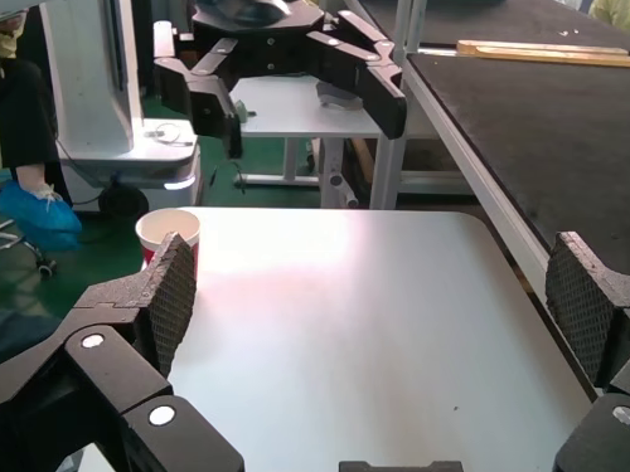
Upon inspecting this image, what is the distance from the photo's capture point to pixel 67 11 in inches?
78.09

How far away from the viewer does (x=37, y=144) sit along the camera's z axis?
6.191 ft

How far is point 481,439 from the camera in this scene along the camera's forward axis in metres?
0.64

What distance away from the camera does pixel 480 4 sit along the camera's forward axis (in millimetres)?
1582

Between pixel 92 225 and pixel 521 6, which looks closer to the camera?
pixel 521 6

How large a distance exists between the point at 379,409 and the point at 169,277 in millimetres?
584

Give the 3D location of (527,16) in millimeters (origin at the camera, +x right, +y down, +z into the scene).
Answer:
(587, -606, 1472)

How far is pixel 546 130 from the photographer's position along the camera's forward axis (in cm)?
79.4

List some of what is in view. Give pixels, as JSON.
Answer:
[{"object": "paper cup", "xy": [169, 225]}]

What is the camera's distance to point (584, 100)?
91.5cm

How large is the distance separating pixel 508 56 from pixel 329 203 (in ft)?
2.28

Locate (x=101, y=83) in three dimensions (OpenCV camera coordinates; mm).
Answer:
(-832, -596, 2145)

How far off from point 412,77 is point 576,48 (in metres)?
0.44

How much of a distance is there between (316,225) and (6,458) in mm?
905

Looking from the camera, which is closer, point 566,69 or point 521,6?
point 566,69

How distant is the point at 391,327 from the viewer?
0.79 metres

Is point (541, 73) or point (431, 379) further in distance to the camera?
point (541, 73)

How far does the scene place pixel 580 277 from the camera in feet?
0.42
